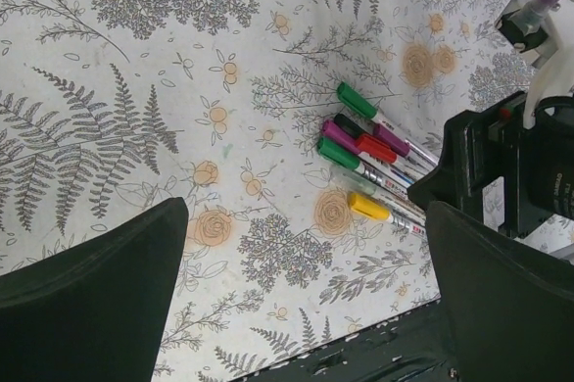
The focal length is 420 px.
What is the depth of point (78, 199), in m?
0.261
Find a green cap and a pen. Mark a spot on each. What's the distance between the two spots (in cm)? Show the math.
Green cap: at (351, 98), depth ≈ 36.2 cm
Pen: at (365, 208), depth ≈ 36.7 cm
Difference in the image plane ≈ 9.6 cm
Depth difference = 36.7 - 36.2 = 0.5 cm
Total distance = sqrt(difference in the image plane^2 + depth difference^2) = sqrt(9.6^2 + 0.5^2) = 9.6 cm
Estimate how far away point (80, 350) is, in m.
0.081
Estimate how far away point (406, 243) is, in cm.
40.2
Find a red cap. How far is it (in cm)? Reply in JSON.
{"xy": [368, 144], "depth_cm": 35.5}
